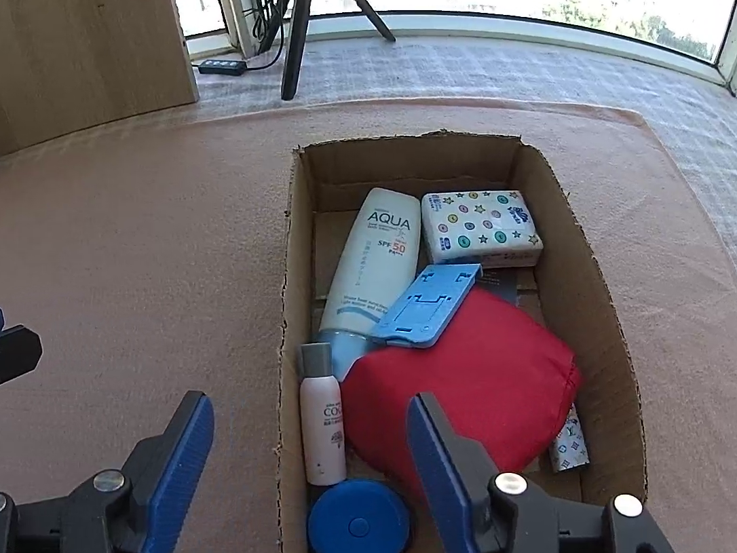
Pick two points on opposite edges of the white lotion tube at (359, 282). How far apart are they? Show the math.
Real span ≈ 4.0 cm
Edges: (334, 274), (399, 296)
Span in pixels = √((399 - 334)² + (296 - 274)²) = 69 px
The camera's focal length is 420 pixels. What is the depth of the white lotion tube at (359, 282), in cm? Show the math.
Depth = focal length · real span / span in pixels = 420 · 4.0 / 69 = 24.3 cm
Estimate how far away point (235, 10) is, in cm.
42.9
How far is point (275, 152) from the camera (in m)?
0.366
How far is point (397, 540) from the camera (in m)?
0.172
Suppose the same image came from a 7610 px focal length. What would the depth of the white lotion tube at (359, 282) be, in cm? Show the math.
Depth = focal length · real span / span in pixels = 7610 · 4.0 / 69 = 441.2 cm
